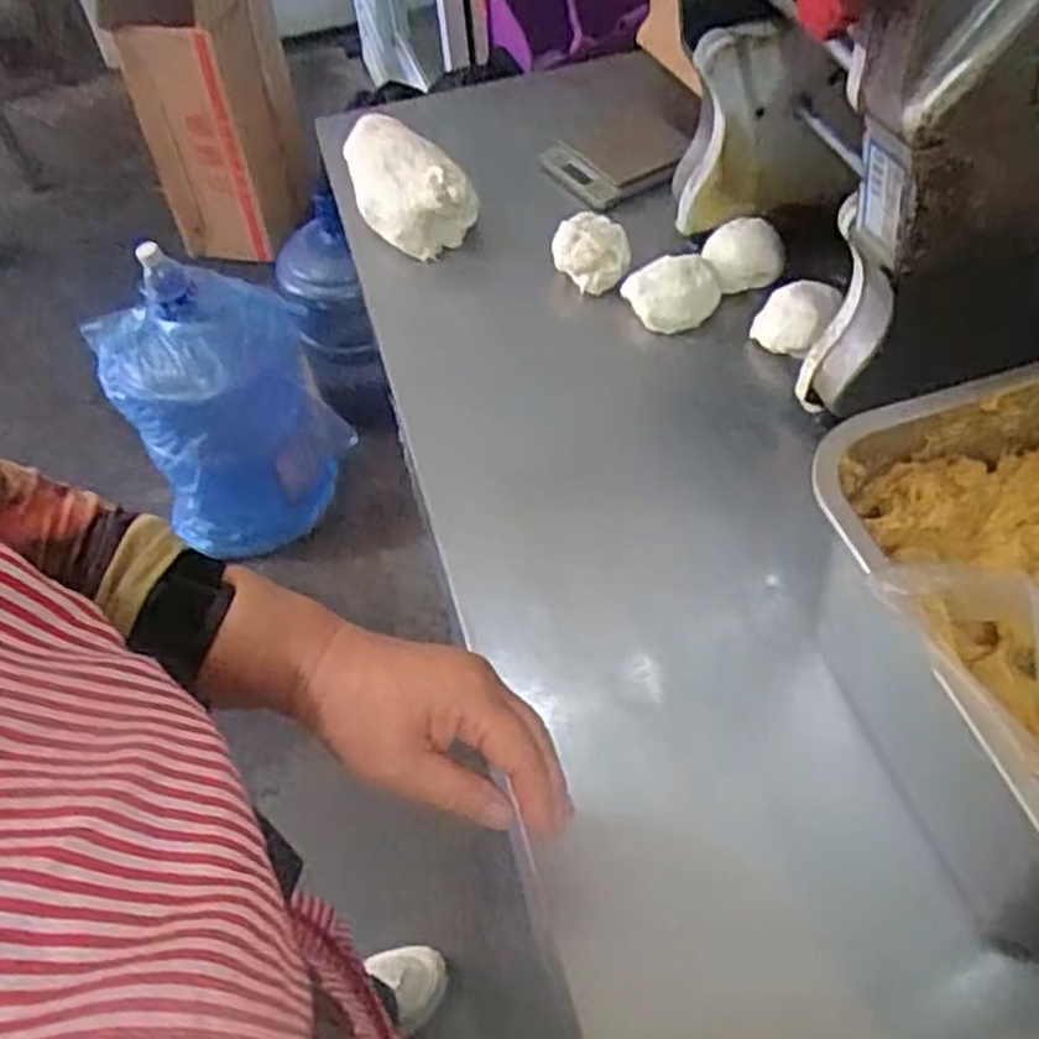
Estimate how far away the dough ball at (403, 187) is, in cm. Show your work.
Edge pixels: (343, 144), (471, 229)
Real span ≈ 14.1 cm
Span in pixels = √((471 − 343)² + (229 − 144)²) = 154 px
Focal length ≈ 940 px
Distance from the camera = focal length × real span ÷ span in pixels = 940 × 14.1 ÷ 154 = 86.1 cm
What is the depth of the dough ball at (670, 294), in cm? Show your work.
Edge pixels: (636, 315), (714, 271)
Real span ≈ 7.3 cm
Span in pixels = √((714 − 636)² + (315 − 271)²) = 90 px
Distance from the camera = focal length × real span ÷ span in pixels = 940 × 7.3 ÷ 90 = 76.2 cm
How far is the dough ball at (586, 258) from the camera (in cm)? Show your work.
Edge pixels: (590, 211), (590, 295)
Real span ≈ 7.2 cm
Span in pixels = 295 − 211 = 84 px
Distance from the camera = focal length × real span ÷ span in pixels = 940 × 7.2 ÷ 84 = 80.6 cm
